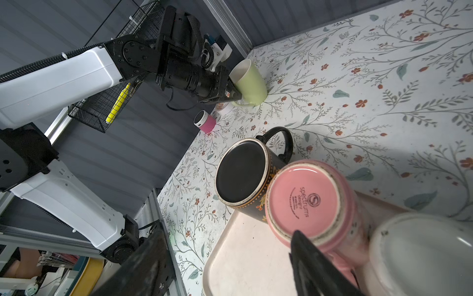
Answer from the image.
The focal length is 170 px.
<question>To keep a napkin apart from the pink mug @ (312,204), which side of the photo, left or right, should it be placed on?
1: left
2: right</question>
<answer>1</answer>
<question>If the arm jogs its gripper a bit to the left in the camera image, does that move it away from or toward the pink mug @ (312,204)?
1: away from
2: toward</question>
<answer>1</answer>
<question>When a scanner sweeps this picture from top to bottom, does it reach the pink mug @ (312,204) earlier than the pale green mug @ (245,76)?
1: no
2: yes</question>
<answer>1</answer>
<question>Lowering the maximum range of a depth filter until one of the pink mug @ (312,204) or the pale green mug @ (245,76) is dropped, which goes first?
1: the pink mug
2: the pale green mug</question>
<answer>2</answer>
